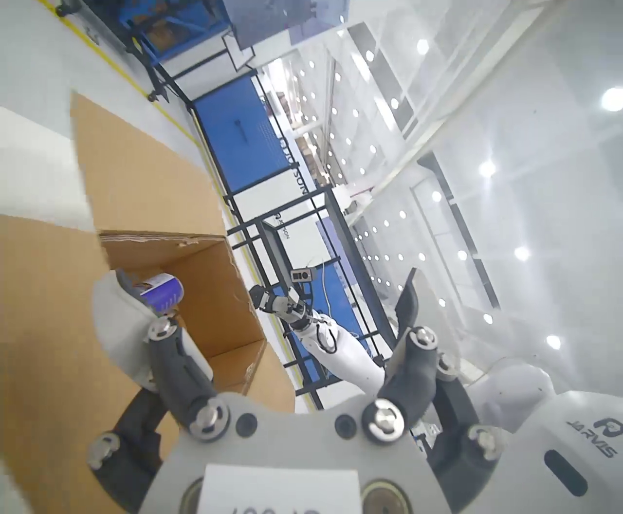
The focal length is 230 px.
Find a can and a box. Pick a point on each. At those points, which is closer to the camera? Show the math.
Can: at (163, 291), depth ≈ 36.2 cm
Box: at (156, 213), depth ≈ 25.7 cm
Comparison: 25.7 < 36.2
Closer to the camera: box
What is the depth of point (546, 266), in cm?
365.9
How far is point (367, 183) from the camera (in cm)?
552.3
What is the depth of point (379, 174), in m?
5.409
